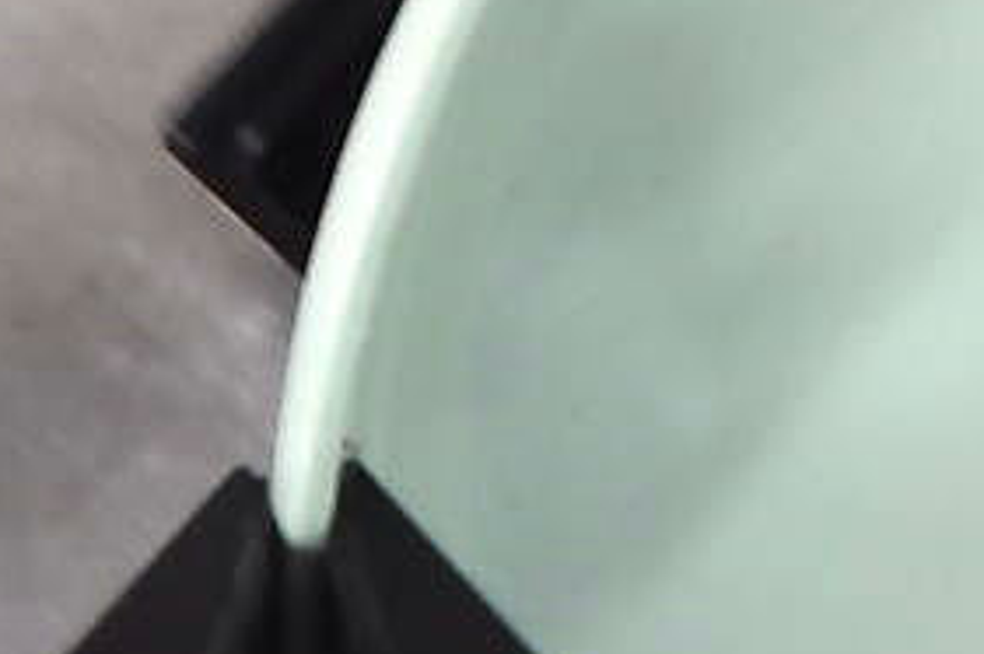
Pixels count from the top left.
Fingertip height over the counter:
197 millimeters
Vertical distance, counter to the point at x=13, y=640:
0 millimeters
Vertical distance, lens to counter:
318 millimeters
